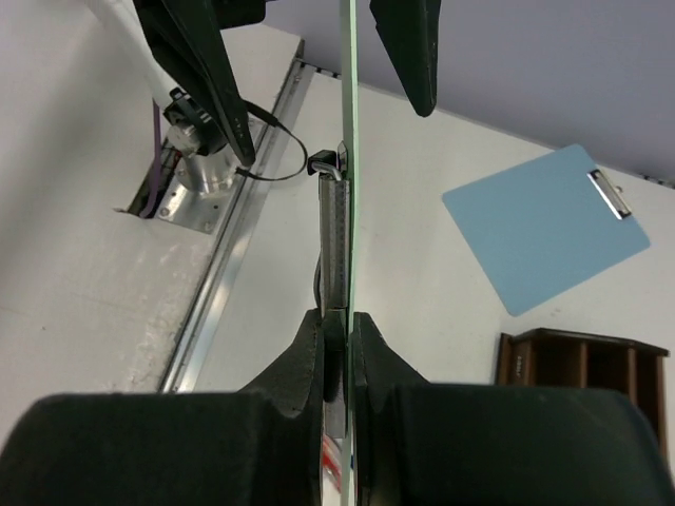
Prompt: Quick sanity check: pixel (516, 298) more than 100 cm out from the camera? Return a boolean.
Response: false

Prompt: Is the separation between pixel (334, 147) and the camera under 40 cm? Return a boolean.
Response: false

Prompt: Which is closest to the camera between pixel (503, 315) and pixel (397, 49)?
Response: pixel (397, 49)

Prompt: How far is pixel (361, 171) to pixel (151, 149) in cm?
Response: around 30.9 cm

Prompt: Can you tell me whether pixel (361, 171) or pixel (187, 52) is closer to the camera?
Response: pixel (187, 52)

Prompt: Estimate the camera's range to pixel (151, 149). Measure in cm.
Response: around 59.3 cm

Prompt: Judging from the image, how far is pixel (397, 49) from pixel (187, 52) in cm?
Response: around 10.6 cm

